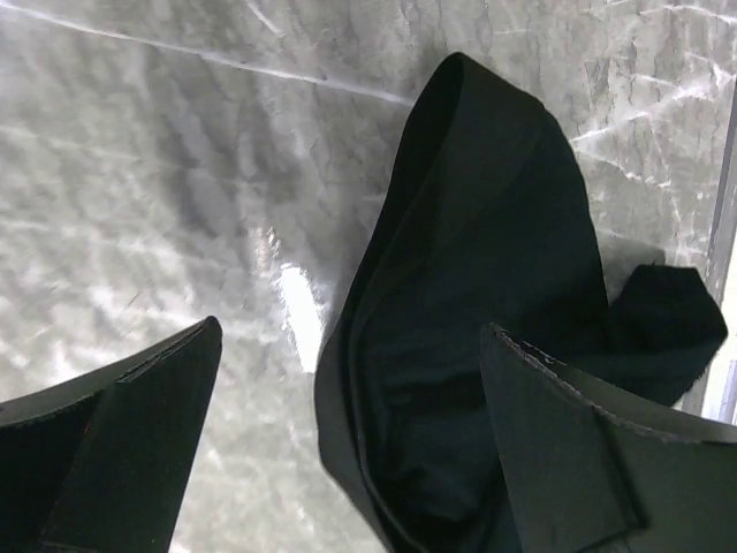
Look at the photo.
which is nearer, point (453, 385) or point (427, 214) Point (427, 214)
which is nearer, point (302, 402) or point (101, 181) Point (101, 181)
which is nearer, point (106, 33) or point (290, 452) Point (106, 33)
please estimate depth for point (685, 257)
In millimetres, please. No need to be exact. 200 mm
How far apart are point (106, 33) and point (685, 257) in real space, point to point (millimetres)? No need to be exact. 247 mm
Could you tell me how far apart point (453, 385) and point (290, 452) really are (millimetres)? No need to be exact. 89 mm
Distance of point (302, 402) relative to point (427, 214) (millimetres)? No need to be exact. 107 mm
